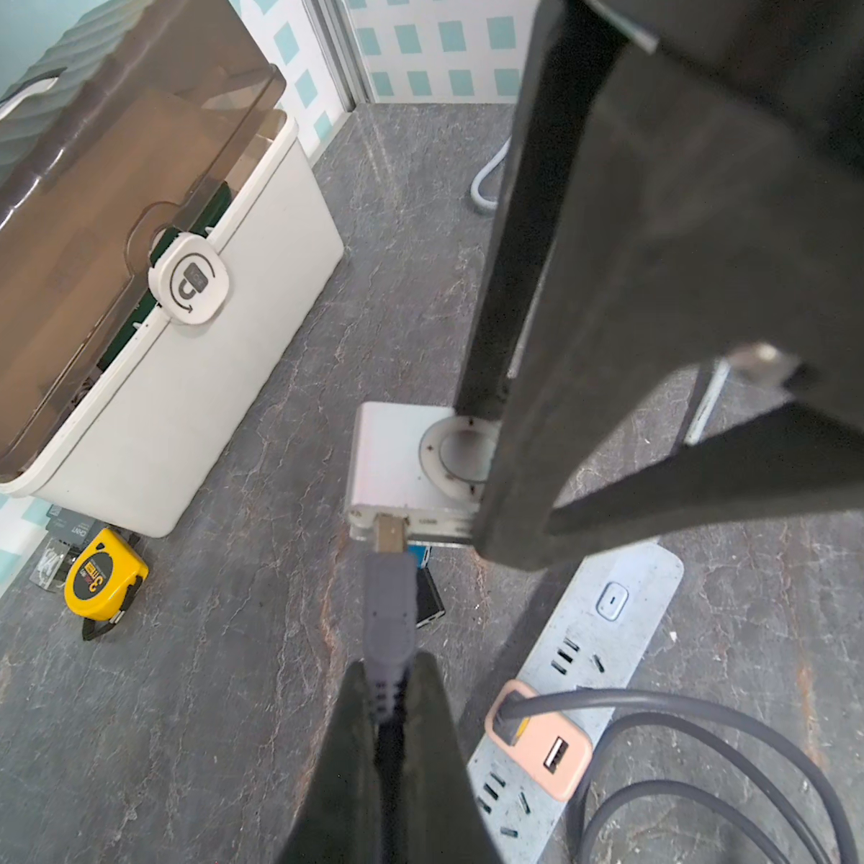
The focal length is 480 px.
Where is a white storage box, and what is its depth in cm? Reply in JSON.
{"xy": [127, 460], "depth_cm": 33.6}
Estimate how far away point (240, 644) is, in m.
0.340
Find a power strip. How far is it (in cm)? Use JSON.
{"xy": [607, 616], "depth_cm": 25.1}
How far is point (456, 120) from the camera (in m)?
0.537
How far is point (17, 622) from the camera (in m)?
0.412
